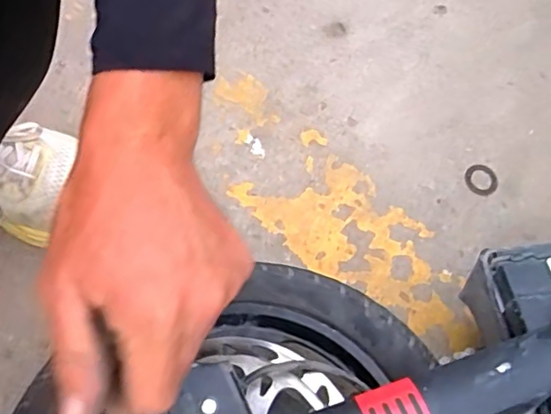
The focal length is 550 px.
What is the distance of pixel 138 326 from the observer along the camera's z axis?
0.738 feet

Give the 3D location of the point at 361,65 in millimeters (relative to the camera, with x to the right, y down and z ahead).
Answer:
(102, -168, 654)

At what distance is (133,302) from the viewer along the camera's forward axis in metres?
0.225

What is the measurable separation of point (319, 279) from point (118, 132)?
0.249 m

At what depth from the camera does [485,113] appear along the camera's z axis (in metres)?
0.649

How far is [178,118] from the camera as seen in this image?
0.872 feet

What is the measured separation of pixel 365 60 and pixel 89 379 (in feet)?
1.727

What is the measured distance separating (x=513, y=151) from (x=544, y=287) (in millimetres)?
256

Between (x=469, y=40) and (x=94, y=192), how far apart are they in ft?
1.918

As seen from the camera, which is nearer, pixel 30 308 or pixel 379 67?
pixel 30 308

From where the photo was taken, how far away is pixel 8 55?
31.7 centimetres

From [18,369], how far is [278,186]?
0.989 ft

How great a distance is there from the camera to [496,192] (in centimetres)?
60.7

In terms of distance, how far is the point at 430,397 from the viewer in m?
0.350

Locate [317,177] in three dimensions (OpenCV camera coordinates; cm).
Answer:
(4.5, -3.2, 59.4)

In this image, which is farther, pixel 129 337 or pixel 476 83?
pixel 476 83

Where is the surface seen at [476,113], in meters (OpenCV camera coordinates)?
(0.235, -0.110, 0.647)

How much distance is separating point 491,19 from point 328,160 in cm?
30.7

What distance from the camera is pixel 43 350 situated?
1.662ft

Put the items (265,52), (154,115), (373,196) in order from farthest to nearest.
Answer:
1. (265,52)
2. (373,196)
3. (154,115)

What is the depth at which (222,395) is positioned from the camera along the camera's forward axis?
0.336 meters

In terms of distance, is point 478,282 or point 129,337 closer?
point 129,337

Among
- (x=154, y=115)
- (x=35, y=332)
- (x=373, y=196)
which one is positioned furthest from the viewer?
(x=373, y=196)
